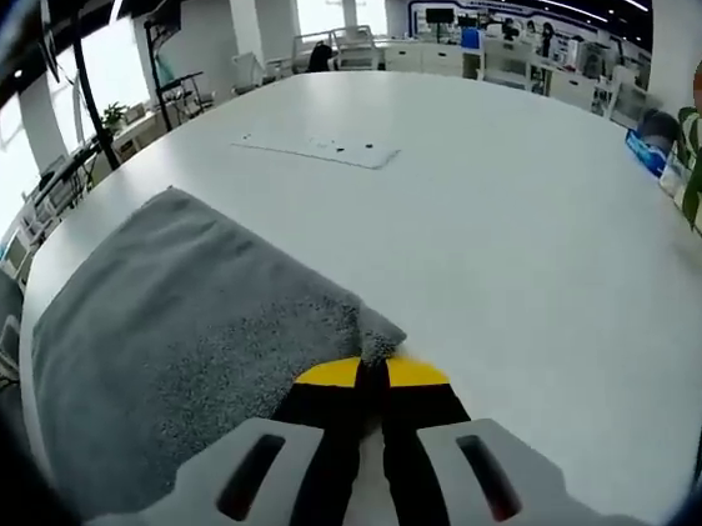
1. Give the depth of pixel (x=469, y=24) relative to the camera.
3416 millimetres.
2. What's the extra depth of pixel (x=355, y=16) beyond pixel (x=431, y=63)?
2181 millimetres.
3. Depth comparison between pixel (x=244, y=244) and pixel (x=494, y=170): which is farther?
Pixel (x=494, y=170).
4. Give me the depth of pixel (x=286, y=261).
167 millimetres.
5. In three-dimensional space, how far apart are pixel (x=244, y=244) and pixel (x=431, y=63)?
2564 millimetres.
6. From this vantage point, how far off is pixel (x=292, y=301)?
147 millimetres.
7. Measure pixel (x=494, y=170) to pixel (x=286, y=261), straight line.
216 millimetres.
